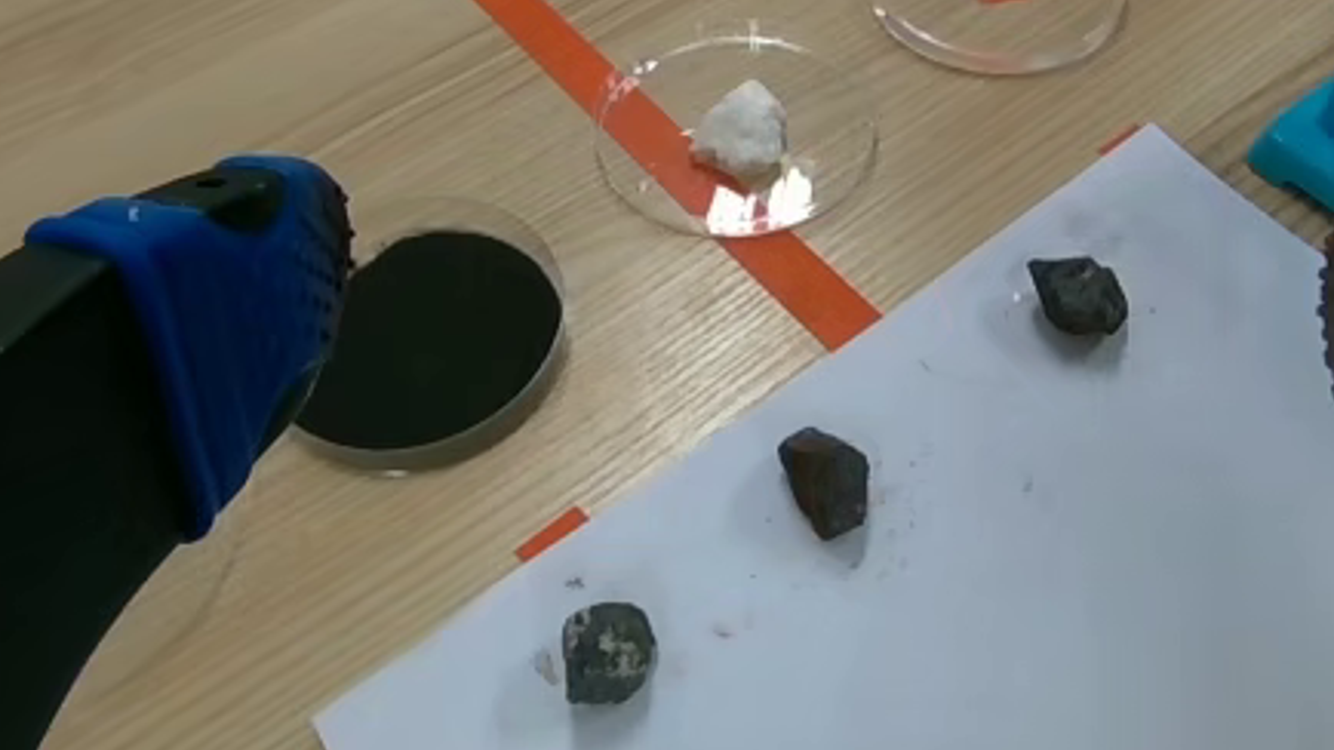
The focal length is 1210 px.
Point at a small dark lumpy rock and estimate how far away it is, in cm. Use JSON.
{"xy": [822, 465], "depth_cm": 29.5}
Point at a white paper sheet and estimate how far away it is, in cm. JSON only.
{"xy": [1141, 662], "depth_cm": 28.0}
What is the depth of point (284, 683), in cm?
28.8
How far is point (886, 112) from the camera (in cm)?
40.2
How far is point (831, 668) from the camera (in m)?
0.283
